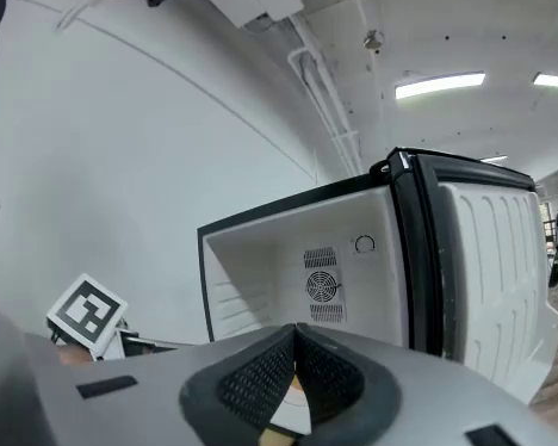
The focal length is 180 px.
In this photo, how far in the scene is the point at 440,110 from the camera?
2086 mm

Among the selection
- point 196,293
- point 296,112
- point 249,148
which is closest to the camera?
point 196,293

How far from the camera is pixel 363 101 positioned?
7.543ft

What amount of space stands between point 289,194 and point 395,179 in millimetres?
1337

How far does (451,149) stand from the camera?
9.156ft

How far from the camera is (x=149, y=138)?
587mm

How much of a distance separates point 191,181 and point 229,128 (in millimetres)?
464

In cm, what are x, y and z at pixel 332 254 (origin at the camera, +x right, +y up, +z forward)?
(12.6, -7.6, 41.2)

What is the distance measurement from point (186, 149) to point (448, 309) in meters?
0.923

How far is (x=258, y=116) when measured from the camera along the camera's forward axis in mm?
1281

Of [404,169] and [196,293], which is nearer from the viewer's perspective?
[404,169]

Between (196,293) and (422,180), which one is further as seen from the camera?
(196,293)

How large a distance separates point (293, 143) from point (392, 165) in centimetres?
179.5

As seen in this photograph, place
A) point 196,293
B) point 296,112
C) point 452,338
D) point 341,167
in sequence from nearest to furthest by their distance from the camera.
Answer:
point 452,338 < point 196,293 < point 296,112 < point 341,167

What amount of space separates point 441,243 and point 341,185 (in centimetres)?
13.5

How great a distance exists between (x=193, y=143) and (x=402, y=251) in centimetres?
88.8

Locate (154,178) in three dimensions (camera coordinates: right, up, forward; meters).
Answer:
(-0.457, 0.165, 0.594)

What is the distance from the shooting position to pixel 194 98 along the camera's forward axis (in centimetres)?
78.8

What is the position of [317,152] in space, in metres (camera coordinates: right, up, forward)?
(0.546, 1.038, 2.482)

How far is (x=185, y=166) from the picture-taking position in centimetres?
71.5

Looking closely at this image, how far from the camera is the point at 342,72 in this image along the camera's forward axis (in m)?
1.866

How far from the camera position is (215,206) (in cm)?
82.2

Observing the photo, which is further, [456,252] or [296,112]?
[296,112]
